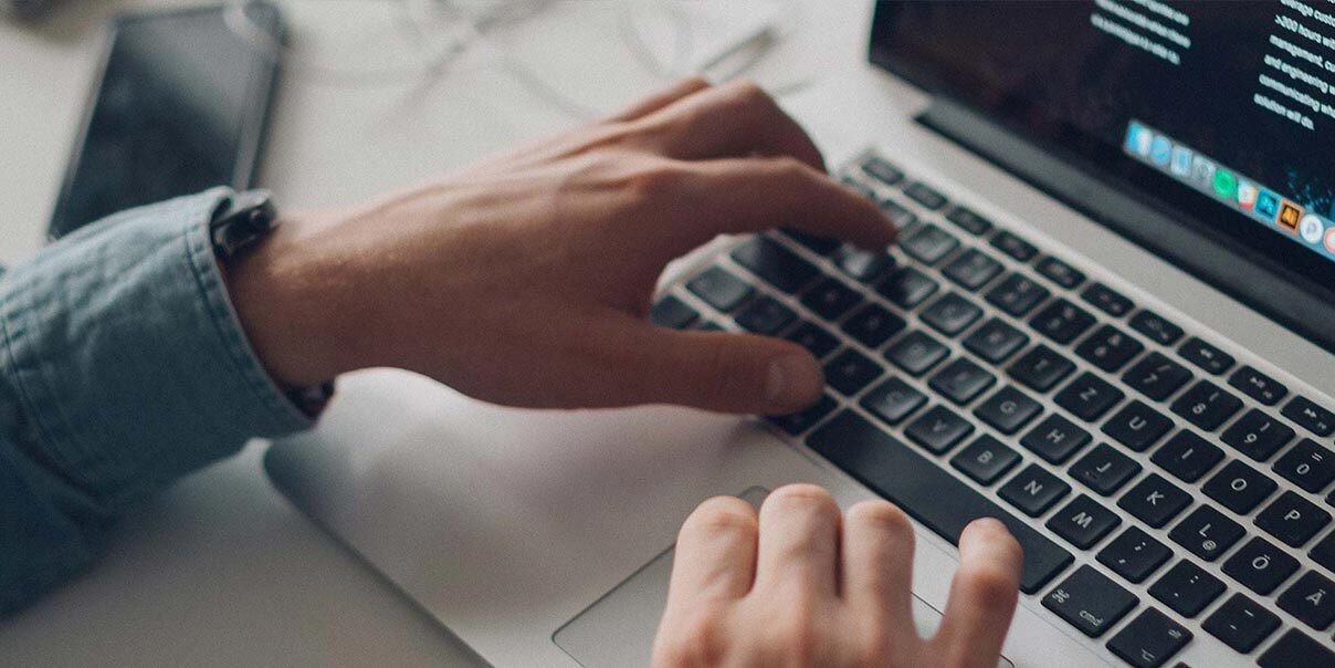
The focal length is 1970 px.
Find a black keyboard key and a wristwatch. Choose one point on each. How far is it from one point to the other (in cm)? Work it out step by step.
Black keyboard key: at (929, 492), depth ≈ 55.8 cm
Wristwatch: at (243, 236), depth ≈ 59.3 cm
Difference across the image ≈ 21.5 cm
Depth difference = 59.3 - 55.8 = 3.5 cm
Total distance = √(difference across the image² + depth difference²) = √(21.5² + 3.5²) = 21.8 cm
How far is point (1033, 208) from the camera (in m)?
0.641
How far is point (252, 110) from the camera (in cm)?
70.3
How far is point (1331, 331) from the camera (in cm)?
58.8
